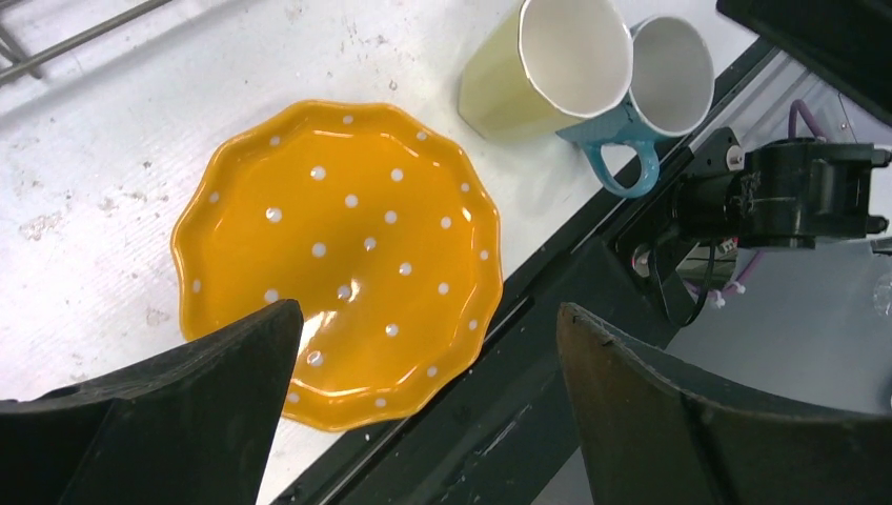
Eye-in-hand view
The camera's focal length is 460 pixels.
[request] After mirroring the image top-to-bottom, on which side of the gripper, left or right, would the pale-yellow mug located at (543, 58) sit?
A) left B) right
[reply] B) right
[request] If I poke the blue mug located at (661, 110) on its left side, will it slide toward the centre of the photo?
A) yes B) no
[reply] B) no
